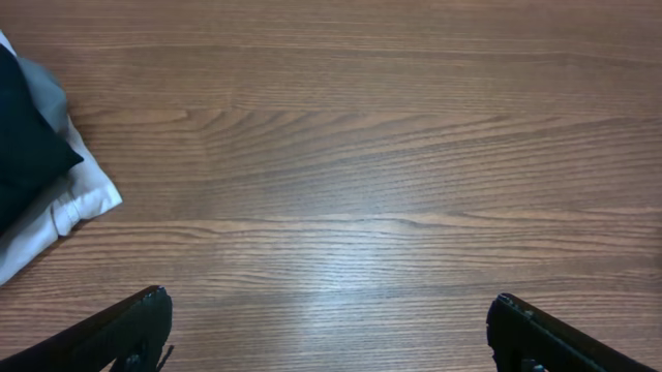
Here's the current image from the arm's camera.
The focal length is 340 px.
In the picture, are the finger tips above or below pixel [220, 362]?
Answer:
above
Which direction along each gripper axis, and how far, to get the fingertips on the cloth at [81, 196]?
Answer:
left by 8.5 inches, down by 2.4 inches, forward by 7.2 inches
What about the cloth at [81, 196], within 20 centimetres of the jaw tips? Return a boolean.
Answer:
false
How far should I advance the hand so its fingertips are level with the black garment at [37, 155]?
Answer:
5.6 inches
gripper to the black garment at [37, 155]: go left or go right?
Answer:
left
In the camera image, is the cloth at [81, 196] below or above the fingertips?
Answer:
above
